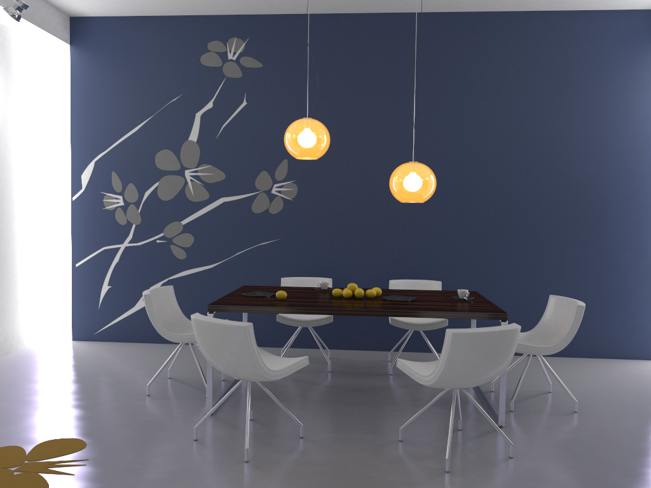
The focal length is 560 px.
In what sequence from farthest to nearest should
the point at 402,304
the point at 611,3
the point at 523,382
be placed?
the point at 611,3 > the point at 523,382 > the point at 402,304

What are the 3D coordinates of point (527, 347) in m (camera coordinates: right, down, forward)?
(1.47, 0.76, 4.10)

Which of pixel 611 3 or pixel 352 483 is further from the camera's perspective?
pixel 611 3

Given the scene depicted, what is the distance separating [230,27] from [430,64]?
2117 millimetres

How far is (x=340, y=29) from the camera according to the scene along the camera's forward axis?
5.81 metres

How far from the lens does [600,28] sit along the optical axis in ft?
18.4

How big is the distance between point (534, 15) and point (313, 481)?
194 inches

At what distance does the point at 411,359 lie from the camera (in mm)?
5592

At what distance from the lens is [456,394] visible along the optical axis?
352 cm

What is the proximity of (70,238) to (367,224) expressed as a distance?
3.41 metres

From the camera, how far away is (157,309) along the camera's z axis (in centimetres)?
453

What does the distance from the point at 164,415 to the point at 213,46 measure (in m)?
3.83

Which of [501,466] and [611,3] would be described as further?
[611,3]

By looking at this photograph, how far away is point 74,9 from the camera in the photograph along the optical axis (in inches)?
229

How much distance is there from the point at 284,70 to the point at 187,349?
3.09m

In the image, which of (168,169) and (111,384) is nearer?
(111,384)

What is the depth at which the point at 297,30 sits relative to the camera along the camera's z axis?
19.2 feet

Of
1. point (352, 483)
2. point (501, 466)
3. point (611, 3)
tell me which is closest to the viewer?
point (352, 483)

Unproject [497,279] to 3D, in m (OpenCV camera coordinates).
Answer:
(1.77, 0.37, 5.80)

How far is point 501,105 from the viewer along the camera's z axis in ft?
18.8

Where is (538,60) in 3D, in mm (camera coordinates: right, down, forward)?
(2144, -1843, 5666)

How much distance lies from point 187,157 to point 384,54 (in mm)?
2326

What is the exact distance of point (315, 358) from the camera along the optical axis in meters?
5.61
